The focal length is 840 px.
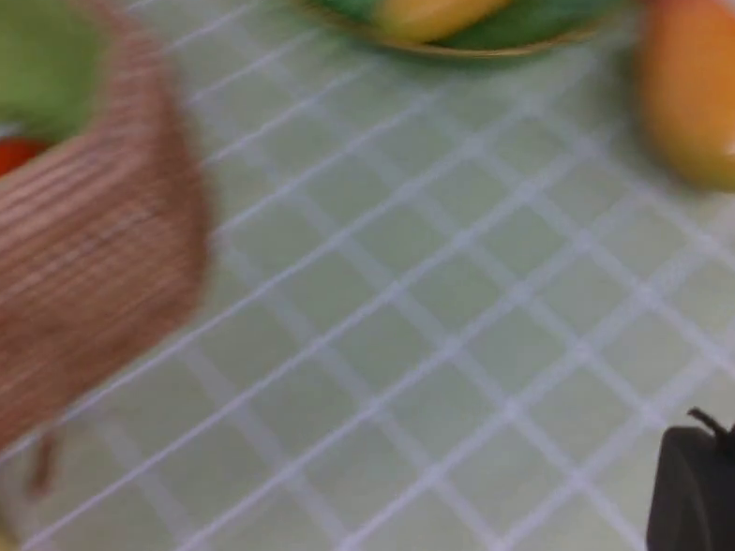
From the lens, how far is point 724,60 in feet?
1.363

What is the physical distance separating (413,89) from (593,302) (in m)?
0.163

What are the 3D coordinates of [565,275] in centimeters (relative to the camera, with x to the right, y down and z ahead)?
(9.8, 0.0, 41.8)

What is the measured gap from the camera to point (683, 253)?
1.406 ft

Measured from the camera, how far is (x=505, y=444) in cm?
36.8

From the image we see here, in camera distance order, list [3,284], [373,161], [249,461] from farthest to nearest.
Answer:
1. [373,161]
2. [249,461]
3. [3,284]

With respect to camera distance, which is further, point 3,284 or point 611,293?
point 611,293

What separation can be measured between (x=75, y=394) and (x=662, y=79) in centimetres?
31.6

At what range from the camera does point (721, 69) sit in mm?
414

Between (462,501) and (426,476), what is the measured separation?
18mm

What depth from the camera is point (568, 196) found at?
0.446 meters

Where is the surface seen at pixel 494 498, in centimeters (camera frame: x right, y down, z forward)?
(5.3, 9.3, 35.4)

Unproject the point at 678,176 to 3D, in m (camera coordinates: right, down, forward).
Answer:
(0.168, -0.054, 0.455)

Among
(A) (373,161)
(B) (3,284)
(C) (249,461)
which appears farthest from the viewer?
(A) (373,161)

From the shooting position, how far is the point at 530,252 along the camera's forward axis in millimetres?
425

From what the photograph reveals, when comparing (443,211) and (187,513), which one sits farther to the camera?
(443,211)

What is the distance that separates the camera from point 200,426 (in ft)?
1.205

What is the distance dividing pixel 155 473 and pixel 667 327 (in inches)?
9.62

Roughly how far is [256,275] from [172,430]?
8.6 centimetres

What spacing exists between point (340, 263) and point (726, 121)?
19.7cm

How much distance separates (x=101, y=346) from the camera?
1.173ft

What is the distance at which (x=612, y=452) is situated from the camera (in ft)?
1.206
